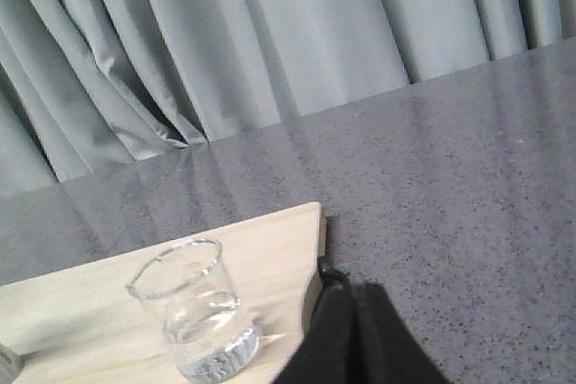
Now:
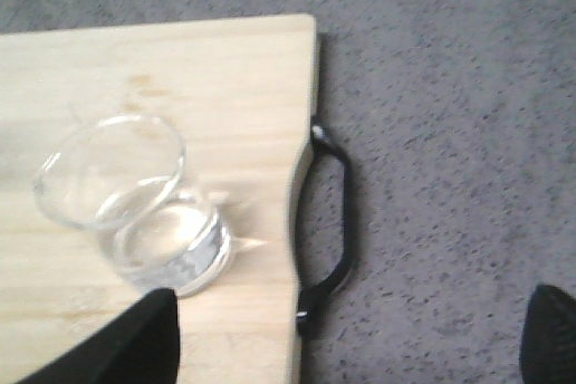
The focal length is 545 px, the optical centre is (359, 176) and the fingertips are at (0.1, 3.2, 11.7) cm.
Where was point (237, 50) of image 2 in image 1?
[265, 231]
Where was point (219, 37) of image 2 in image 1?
[253, 227]
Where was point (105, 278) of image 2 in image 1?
[167, 382]
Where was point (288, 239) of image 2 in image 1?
[301, 330]
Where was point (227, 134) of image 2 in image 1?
[258, 279]
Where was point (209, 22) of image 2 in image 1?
[246, 220]
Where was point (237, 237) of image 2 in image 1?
[263, 336]
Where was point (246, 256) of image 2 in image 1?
[270, 346]
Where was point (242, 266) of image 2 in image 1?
[268, 352]
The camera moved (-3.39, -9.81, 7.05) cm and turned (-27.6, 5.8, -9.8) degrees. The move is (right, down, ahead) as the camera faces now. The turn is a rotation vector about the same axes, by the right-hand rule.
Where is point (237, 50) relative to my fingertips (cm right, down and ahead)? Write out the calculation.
In image 1: (265, 231)
Lens distortion: small
With the camera's turn undone = (265, 231) rotated by (27.6, -5.8, 9.8) degrees = (212, -68)
Parallax in y = -68 - 50 = -118 px
Pixels from centre = -68 - 176 = -244 px
Depth = (focal length * move down - pixels from centre * move ahead) / parallax = (545 * (-9.81) - (-244) * 7.05) / (-118) = (-5346.45 - (-1720.2)) / (-118) = -3626.25 / (-118) = 30.7 cm
Right of the camera = (x - centre x) * depth / focal length = (237 - 359) * 30.7 / 545 = -6.9 cm
Down from the camera = (y - centre y) * depth / focal length = (50 - 176) * 30.7 / 545 = -7.1 cm
Offset = (right, down, depth) - fingertips = (-6.9, -7.1, 30.7) - (0.1, 3.2, 11.7) = (-7.0, -10.3, 19.0) cm
Between the fingers? no
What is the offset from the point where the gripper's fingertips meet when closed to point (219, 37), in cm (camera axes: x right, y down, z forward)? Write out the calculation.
In image 1: (253, 227)
Lens distortion: small
With the camera's turn undone = (253, 227) rotated by (27.6, -5.8, 9.8) degrees = (198, -76)
Parallax in y = -76 - 37 = -113 px
Pixels from centre = -76 - 176 = -252 px
Depth = (focal length * move down - pixels from centre * move ahead) / parallax = (545 * (-9.81) - (-252) * 7.05) / (-113) = (-5346.45 - (-1776.6)) / (-113) = -3569.85 / (-113) = 31.6 cm
Right of the camera = (x - centre x) * depth / focal length = (219 - 359) * 31.6 / 545 = -8.1 cm
Down from the camera = (y - centre y) * depth / focal length = (37 - 176) * 31.6 / 545 = -8.1 cm
Offset = (right, down, depth) - fingertips = (-8.1, -8.1, 31.6) - (0.1, 3.2, 11.7) = (-8.2, -11.3, 19.9) cm
Between the fingers? no
